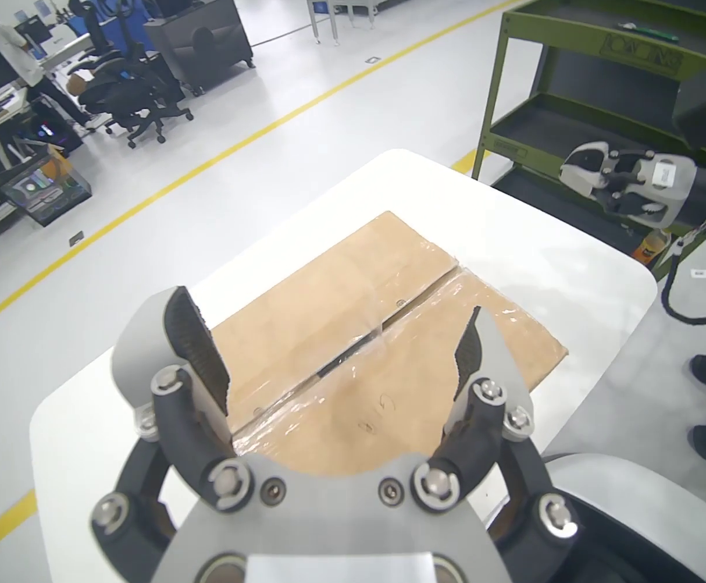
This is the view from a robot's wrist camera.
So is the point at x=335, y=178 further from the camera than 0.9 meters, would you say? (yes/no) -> yes
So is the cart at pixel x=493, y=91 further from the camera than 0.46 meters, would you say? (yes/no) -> yes
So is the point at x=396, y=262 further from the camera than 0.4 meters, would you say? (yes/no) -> no
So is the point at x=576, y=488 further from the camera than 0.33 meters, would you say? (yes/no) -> yes
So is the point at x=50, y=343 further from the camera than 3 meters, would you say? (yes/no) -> no
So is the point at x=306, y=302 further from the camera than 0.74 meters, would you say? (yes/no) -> no
